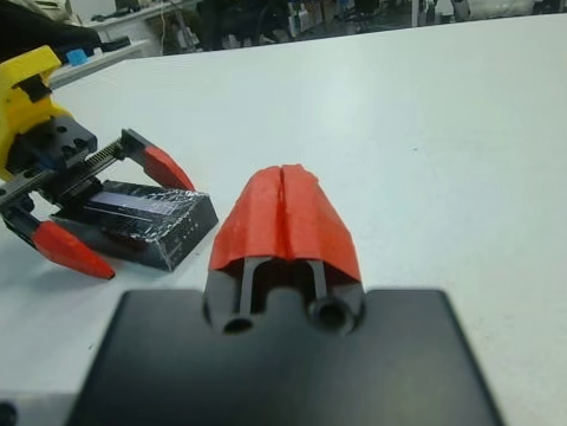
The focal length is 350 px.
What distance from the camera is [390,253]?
18.9 cm

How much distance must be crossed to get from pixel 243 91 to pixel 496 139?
0.33 m

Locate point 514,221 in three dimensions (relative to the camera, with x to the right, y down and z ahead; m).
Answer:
(0.122, 0.005, 0.188)

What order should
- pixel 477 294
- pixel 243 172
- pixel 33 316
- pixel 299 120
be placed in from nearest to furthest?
pixel 477 294
pixel 33 316
pixel 243 172
pixel 299 120

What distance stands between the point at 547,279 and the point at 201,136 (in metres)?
0.33

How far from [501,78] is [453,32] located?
0.24 metres

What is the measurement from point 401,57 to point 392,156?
0.929 feet

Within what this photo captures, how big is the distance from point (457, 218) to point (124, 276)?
205 millimetres

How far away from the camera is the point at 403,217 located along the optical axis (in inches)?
8.31

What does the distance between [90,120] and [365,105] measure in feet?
1.37

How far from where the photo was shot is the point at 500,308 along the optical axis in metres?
0.15

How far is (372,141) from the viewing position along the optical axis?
0.29 meters

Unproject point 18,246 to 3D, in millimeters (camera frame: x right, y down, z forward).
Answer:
(-216, 27, 284)

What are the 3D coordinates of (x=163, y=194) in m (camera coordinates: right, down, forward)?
(-0.083, -0.013, 0.244)

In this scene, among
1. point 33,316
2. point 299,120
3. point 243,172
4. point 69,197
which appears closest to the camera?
point 33,316

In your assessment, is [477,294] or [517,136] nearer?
[477,294]

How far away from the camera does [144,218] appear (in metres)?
0.23

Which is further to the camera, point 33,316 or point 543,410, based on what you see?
point 33,316

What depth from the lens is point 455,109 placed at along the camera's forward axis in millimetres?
311

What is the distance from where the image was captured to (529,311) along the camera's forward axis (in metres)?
0.15

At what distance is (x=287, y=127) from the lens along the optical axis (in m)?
0.36

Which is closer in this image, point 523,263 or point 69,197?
point 523,263

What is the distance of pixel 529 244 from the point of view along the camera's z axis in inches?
6.86
